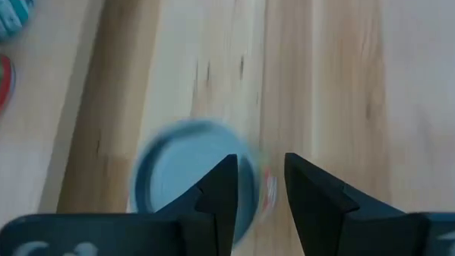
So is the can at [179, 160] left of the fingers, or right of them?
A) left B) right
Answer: A)
